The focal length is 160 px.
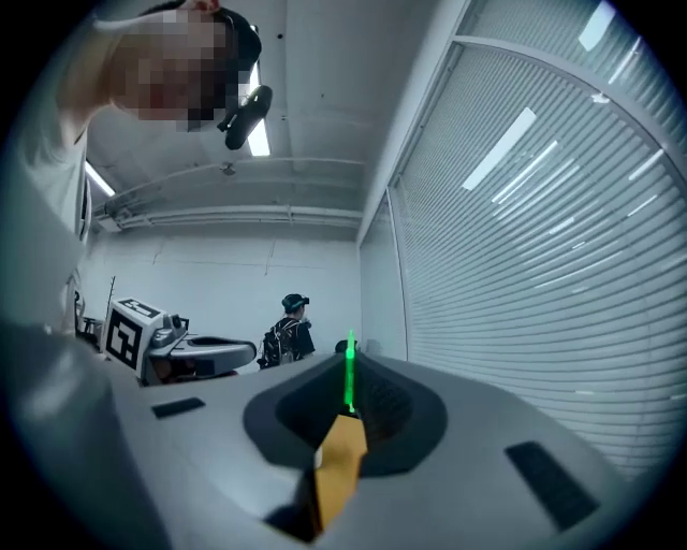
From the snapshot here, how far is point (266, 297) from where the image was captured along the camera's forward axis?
213.3 cm

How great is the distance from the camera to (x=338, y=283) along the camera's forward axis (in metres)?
2.274

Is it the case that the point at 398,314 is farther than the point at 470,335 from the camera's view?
Yes

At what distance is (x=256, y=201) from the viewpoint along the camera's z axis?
2561mm

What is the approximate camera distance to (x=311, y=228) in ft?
8.472

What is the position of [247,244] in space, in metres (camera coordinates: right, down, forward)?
(-1.615, -0.482, 2.397)

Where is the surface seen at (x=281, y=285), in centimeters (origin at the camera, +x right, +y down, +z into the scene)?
(-91.2, 16.1, 220.5)

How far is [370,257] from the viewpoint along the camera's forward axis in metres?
1.691

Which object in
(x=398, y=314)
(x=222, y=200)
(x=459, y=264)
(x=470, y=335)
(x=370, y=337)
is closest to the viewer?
(x=470, y=335)

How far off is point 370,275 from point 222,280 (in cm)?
221.9

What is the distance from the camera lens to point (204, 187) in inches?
86.90

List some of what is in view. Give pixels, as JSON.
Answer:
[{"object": "stick", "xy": [349, 379]}]

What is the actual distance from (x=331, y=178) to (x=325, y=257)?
47.72 inches

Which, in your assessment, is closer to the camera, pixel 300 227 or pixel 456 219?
pixel 456 219

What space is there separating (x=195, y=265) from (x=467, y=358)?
3.487 metres

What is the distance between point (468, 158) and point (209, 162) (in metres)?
3.614

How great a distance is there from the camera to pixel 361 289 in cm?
208.6

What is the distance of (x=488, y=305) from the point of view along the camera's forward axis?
0.387m
